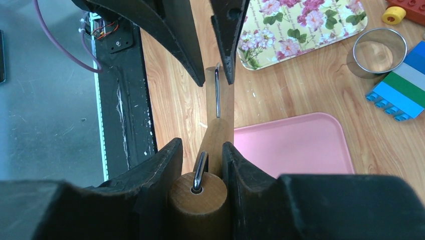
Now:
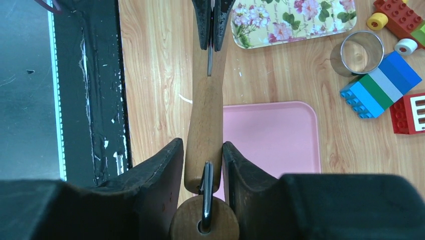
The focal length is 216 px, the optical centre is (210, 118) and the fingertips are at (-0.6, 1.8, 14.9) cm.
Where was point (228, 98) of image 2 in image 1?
[245, 119]
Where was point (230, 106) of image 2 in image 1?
[248, 126]
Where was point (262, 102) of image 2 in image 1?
[280, 119]
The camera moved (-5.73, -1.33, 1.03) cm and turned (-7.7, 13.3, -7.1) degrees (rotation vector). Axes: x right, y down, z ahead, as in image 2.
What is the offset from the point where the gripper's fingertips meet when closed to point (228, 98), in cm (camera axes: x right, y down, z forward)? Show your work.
Match in image 1: (245, 119)
Lens distortion: small
Corrected for the turn = (245, 119) rotated by (7.7, -13.3, 7.1) degrees = (196, 91)
Disparity in x = 196 - 228 = -32 px
Pixels from centre = 196 - 210 = -14 px
Depth = (focal length * move right - pixels from centre * move ahead) / disparity = (216 * (-5.73) - (-14) * 1.03) / (-32) = (-1237.68 - (-14.42)) / (-32) = -1223.26 / (-32) = 38.2 cm
Right of the camera = (x - centre x) * depth / focal length = (228 - 210) * 38.2 / 216 = 3.2 cm
Down from the camera = (y - centre y) * depth / focal length = (98 - 118) * 38.2 / 216 = -3.5 cm
From the fingertips = (right, down, depth) - fingertips = (3.2, -3.5, 38.2) - (-0.6, 1.8, 14.9) = (3.8, -5.3, 23.3) cm
Would closing now pinch that exact spot? no
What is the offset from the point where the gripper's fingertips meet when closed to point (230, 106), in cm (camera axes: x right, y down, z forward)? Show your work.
Match in image 1: (248, 126)
Lens distortion: small
Corrected for the turn = (248, 126) rotated by (7.7, -13.3, 7.1) degrees = (198, 98)
Disparity in x = 198 - 230 = -32 px
Pixels from centre = 198 - 210 = -12 px
Depth = (focal length * move right - pixels from centre * move ahead) / disparity = (216 * (-5.73) - (-12) * 1.03) / (-32) = (-1237.68 - (-12.36)) / (-32) = -1225.32 / (-32) = 38.3 cm
Right of the camera = (x - centre x) * depth / focal length = (230 - 210) * 38.3 / 216 = 3.5 cm
Down from the camera = (y - centre y) * depth / focal length = (106 - 118) * 38.3 / 216 = -2.1 cm
From the fingertips = (right, down, depth) - fingertips = (3.5, -2.1, 38.3) - (-0.6, 1.8, 14.9) = (4.1, -3.9, 23.4) cm
Would closing now pinch that exact spot? no
